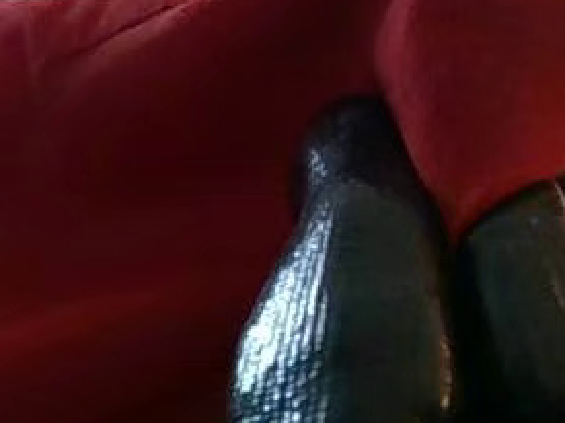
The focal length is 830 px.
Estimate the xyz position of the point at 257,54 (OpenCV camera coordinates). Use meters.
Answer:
(-0.003, -0.018, 0.094)

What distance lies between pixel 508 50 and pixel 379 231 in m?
0.023

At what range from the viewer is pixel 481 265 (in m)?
0.062

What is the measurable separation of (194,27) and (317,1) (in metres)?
0.016

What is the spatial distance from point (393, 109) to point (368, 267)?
0.018 meters

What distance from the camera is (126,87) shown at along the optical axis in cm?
10.3

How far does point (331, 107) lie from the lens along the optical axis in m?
0.079

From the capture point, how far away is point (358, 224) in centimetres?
6.4

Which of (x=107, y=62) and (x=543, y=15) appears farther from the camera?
(x=107, y=62)

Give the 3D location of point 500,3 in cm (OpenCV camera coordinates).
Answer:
(2.1, -1.9, 7.5)

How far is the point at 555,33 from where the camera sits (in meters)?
0.074

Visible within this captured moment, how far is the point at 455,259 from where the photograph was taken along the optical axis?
6.5 centimetres

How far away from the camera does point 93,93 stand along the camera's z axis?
0.106 m

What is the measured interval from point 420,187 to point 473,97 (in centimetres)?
1.0

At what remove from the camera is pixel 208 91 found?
9.8 centimetres

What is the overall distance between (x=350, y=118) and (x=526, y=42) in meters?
0.018

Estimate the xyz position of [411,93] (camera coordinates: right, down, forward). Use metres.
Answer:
(0.011, -0.010, 0.072)

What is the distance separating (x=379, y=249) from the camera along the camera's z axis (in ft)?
0.204

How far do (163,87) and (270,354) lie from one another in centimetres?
4.9

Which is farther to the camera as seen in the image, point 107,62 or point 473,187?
point 107,62
